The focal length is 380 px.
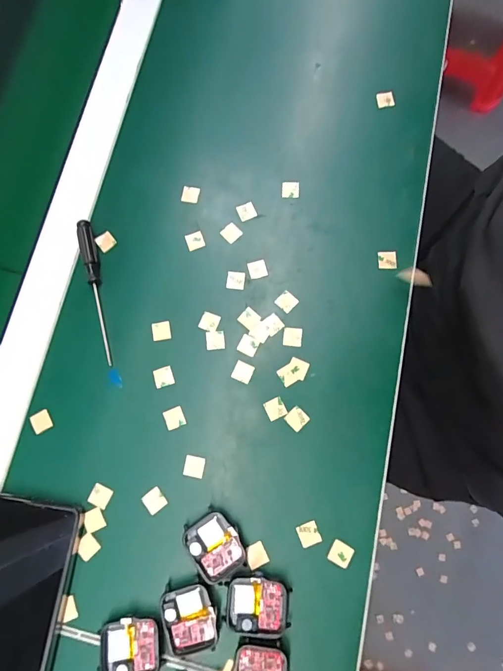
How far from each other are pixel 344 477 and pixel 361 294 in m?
0.15

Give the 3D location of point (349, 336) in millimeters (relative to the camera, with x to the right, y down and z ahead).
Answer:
(83, 1, 321)

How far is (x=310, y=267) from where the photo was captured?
334mm

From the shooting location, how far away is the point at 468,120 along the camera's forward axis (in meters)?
1.23

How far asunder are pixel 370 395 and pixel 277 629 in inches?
7.20

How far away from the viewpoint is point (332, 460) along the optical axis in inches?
11.83

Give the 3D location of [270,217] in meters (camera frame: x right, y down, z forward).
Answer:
(0.017, -0.108, 0.347)

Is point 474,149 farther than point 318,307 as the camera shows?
Yes

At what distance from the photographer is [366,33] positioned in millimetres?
562

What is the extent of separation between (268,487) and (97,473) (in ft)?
0.46

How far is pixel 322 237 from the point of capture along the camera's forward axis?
1.116ft

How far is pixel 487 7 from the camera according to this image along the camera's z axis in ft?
3.71

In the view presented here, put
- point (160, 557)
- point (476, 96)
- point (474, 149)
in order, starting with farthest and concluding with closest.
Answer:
point (474, 149)
point (476, 96)
point (160, 557)

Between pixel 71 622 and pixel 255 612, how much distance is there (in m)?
0.14

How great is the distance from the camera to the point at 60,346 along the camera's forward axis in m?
0.33

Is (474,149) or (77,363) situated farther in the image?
(474,149)

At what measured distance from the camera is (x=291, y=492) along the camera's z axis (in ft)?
0.97

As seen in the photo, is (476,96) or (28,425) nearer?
(28,425)

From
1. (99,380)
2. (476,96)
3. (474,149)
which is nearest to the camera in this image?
(99,380)

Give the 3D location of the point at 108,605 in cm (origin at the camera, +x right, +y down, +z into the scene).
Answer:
(-10.9, 20.5, 28.8)

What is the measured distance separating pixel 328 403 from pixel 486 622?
0.98m

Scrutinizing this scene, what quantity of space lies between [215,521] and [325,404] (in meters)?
0.12

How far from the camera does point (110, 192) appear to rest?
36.2 centimetres
